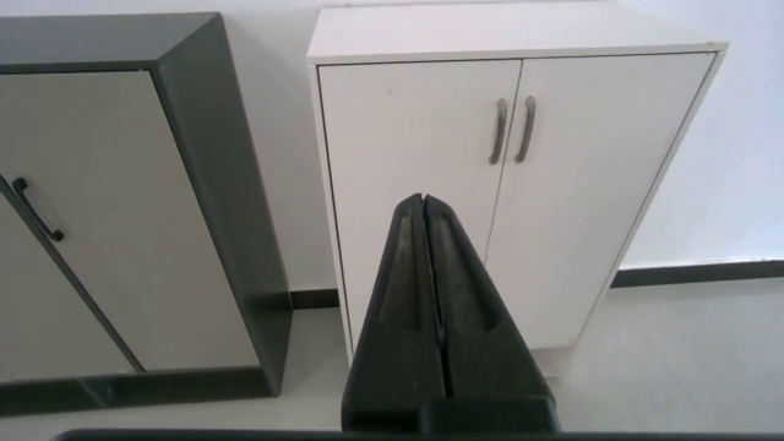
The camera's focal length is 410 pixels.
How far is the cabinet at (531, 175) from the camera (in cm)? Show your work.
Physical size ≈ 51.6 cm
Endpoints: (324, 179), (664, 173)
Size in the image = sqrt((664 - 324)^2 + (179 - 173)^2) = 340 px
Distance = focal length * physical size / size in the image = 410 * 51.6 / 340 = 62.2 cm
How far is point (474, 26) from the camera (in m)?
0.569
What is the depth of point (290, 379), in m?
1.030
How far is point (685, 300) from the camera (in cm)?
117.9
